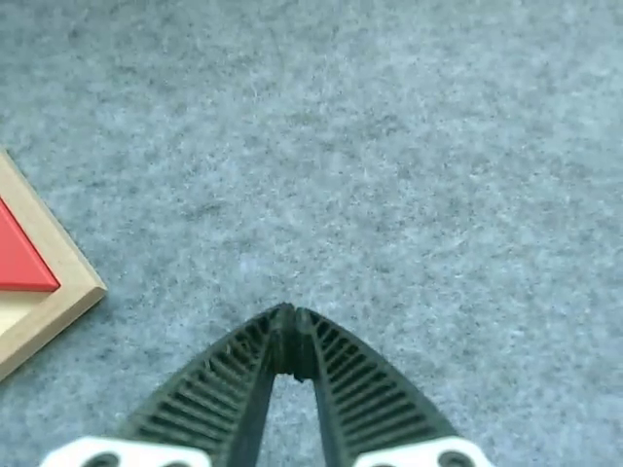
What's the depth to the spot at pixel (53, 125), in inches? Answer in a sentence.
The spot at pixel (53, 125) lies at roughly 7.8 in from the camera.

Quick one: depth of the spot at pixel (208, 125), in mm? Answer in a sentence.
The estimated depth of the spot at pixel (208, 125) from the camera is 190 mm.

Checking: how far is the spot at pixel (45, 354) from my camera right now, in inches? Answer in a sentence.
From the viewpoint of this photo, the spot at pixel (45, 354) is 6.3 in away.

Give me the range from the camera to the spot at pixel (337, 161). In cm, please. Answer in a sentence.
From where the picture was taken, the spot at pixel (337, 161) is about 17.9 cm away.

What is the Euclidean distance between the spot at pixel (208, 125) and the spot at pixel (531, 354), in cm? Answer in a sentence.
The segment joining the spot at pixel (208, 125) and the spot at pixel (531, 354) has a length of 15.3 cm.

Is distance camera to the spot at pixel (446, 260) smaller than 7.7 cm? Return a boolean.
false

